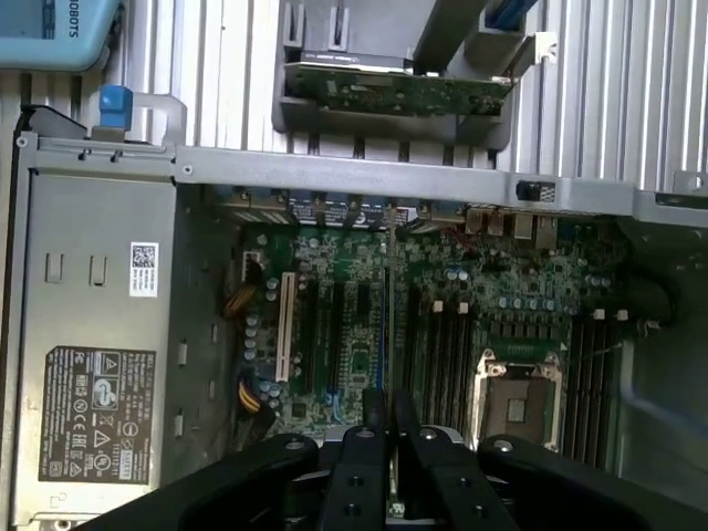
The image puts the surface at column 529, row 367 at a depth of 366 mm.
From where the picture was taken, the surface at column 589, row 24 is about 392 mm away.
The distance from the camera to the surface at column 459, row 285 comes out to 363 mm.
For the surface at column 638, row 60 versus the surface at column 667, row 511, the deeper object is the surface at column 638, row 60.
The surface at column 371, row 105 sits 343 mm from the camera.
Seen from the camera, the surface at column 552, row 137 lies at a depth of 390 mm.
